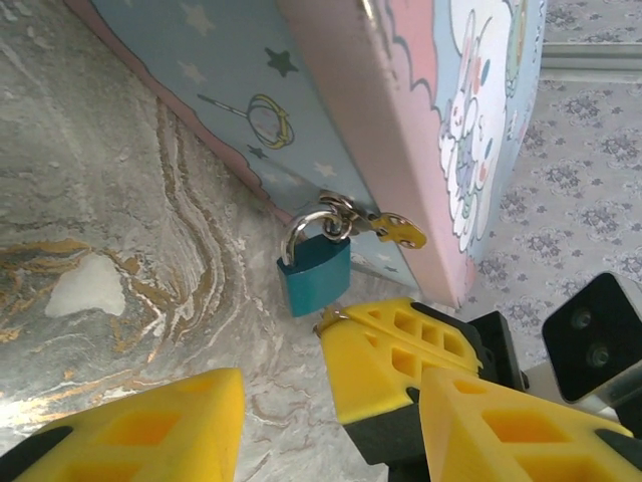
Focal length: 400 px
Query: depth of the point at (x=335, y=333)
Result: 0.155 m
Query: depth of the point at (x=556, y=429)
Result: 0.064 m
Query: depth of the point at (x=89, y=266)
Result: 0.104 m
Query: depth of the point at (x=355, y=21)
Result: 0.056 m
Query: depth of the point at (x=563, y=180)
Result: 0.632 m
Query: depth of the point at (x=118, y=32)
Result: 0.086 m
